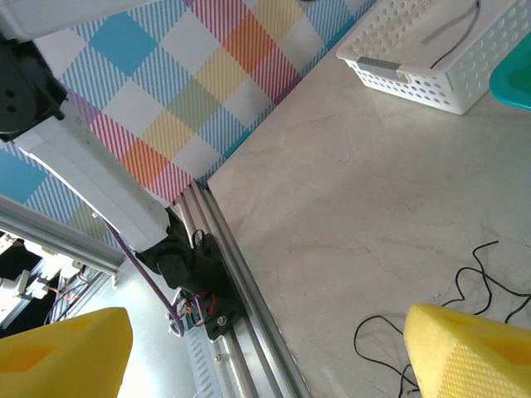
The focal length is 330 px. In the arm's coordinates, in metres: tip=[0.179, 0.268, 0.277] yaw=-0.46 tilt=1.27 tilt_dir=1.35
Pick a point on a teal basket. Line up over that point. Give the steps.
Teal basket: pixel (511, 76)
Spot straight below the gripper: below the image
Offset right in the image ≈ 0.142 m
Offset up in the image ≈ 0.221 m
Image right, in the arm's axes = (cos(yaw), sin(yaw)) = (cos(-0.46), sin(-0.46)) = (0.896, -0.444)
Image up, in the arm's axes = (-sin(yaw), cos(yaw)) = (0.444, 0.896)
Move = offset right × image right + offset up × image up = 0.142 × (0.896, -0.444) + 0.221 × (0.444, 0.896) = (0.225, 0.135) m
Goal = tip + move = (0.179, 0.268) + (0.225, 0.135) = (0.404, 0.403) m
Distance to move = √(0.225² + 0.135²) = 0.262 m
Lined up already (within 0.02 m)? 0.262 ≥ 0.02, so no
